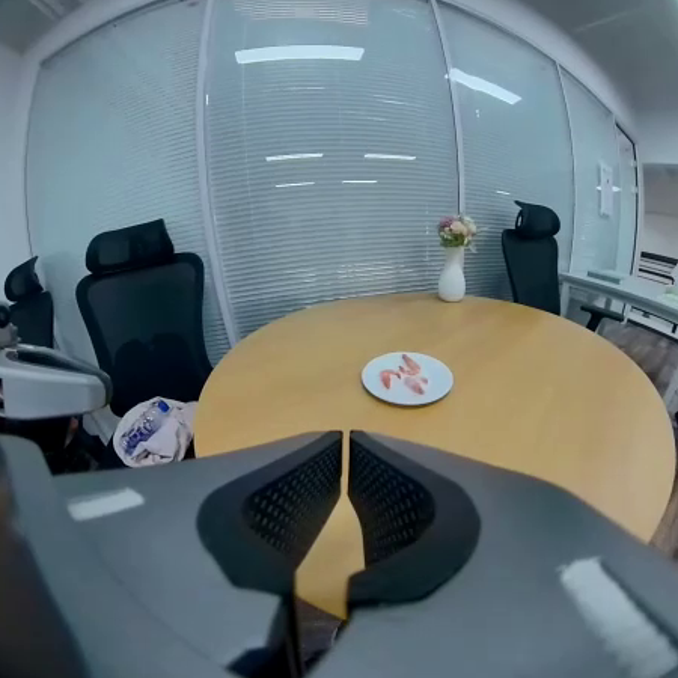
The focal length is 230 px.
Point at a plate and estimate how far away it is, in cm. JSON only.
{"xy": [439, 378], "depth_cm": 35.7}
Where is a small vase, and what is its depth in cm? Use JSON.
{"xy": [452, 276], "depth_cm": 77.5}
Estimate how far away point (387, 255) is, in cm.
96.6
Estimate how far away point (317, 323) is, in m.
0.683
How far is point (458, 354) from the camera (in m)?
0.439
